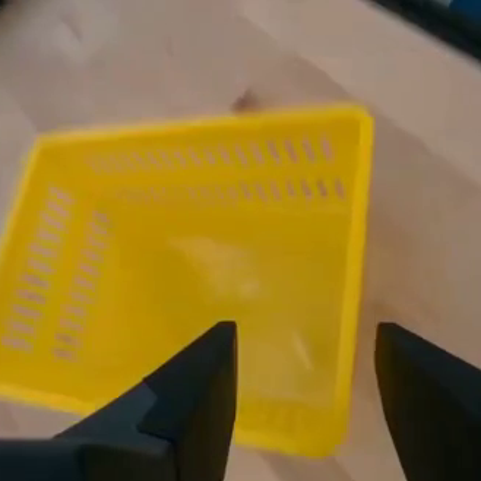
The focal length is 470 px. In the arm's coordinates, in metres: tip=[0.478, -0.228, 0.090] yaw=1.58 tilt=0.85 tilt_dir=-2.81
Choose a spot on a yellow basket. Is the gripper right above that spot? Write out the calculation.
Yellow basket: at (186, 227)
Spot straight below the gripper: (365, 407)
Error right in the picture ≈ -0.078 m
Error up in the picture ≈ 0.091 m
Picture right, in the arm's axes = (cos(yaw), sin(yaw)) = (cos(1.58), sin(1.58)) = (-0.009, 1.000)
Picture up, in the arm's axes = (-sin(yaw), cos(yaw)) = (-1.000, -0.009)
Move = error right × picture right + error up × picture up = -0.078 × (-0.009, 1.000) + 0.091 × (-1.000, -0.009) = (-0.090, -0.079) m
Target = tip + move = (0.478, -0.228) + (-0.090, -0.079) = (0.388, -0.307) m
Length of the move = √((-0.090)² + (-0.079)²) = 0.120 m
Lined up (within 0.02 m)? 0.120 ≥ 0.02, so no
